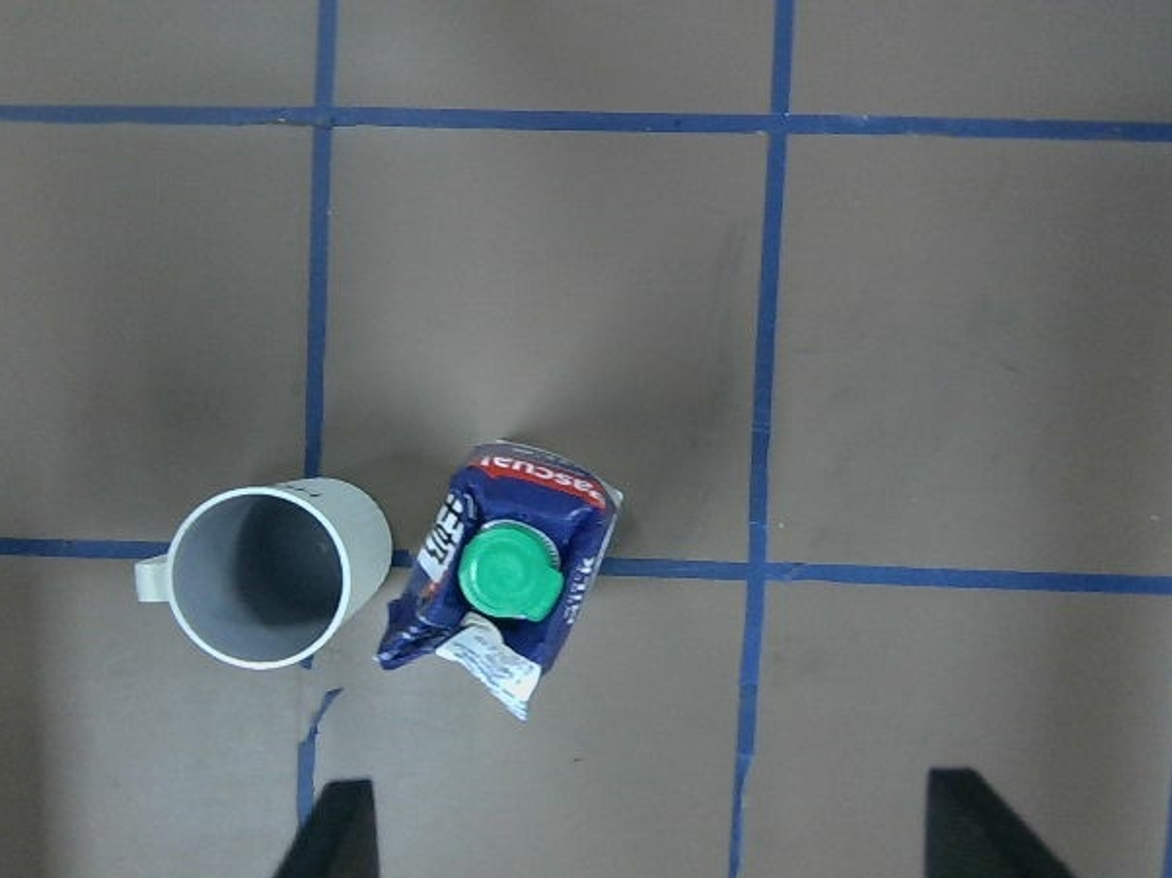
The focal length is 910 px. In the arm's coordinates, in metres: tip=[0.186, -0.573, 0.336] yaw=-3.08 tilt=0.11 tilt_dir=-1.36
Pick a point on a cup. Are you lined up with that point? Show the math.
Cup: at (269, 565)
Spot straight below the gripper: (613, 569)
Gap right in the image ≈ -0.191 m
Gap up in the image ≈ 0.006 m
Image right, in the arm's axes = (cos(yaw), sin(yaw)) = (cos(-3.08), sin(-3.08)) = (-0.998, -0.062)
Image up, in the arm's axes = (-sin(yaw), cos(yaw)) = (0.062, -0.998)
Move = gap right × image right + gap up × image up = -0.191 × (-0.998, -0.062) + 0.006 × (0.062, -0.998) = (0.191, 0.006) m
New position = tip + move = (0.186, -0.573) + (0.191, 0.006) = (0.377, -0.567) m
Distance to move = √(0.191² + 0.006²) = 0.191 m
Lined up (within 0.02 m)? 0.191 ≥ 0.02, so no
